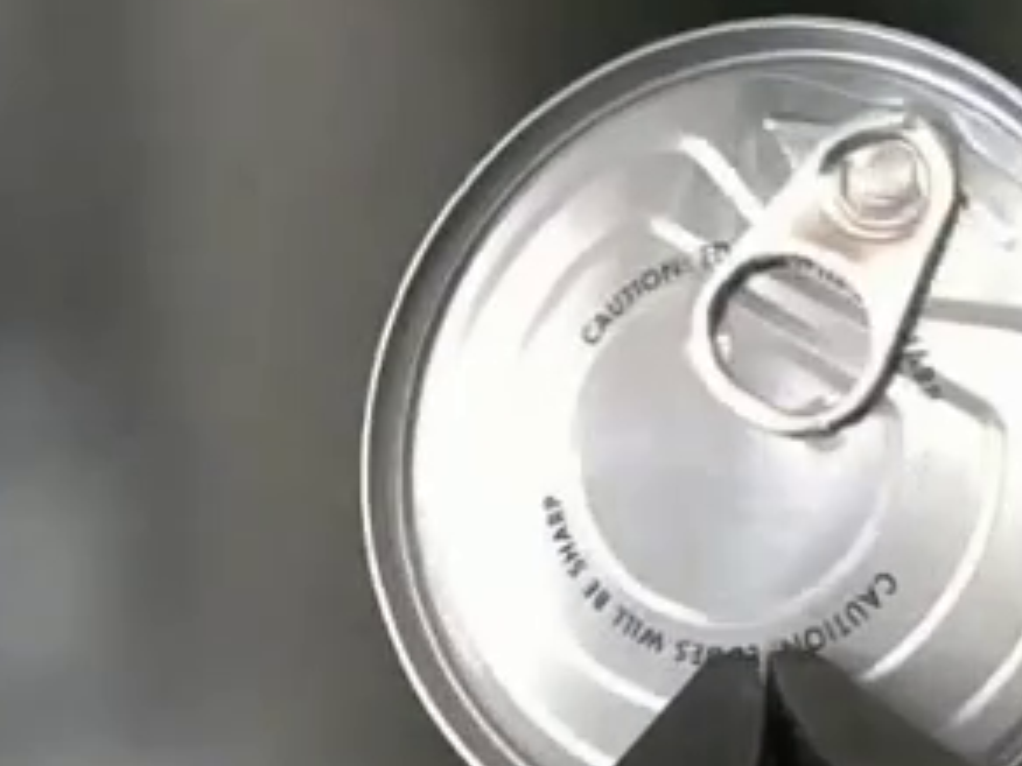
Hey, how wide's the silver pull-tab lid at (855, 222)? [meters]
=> 0.020 m
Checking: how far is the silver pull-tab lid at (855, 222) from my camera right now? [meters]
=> 0.124 m
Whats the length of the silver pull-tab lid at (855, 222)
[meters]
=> 0.038 m
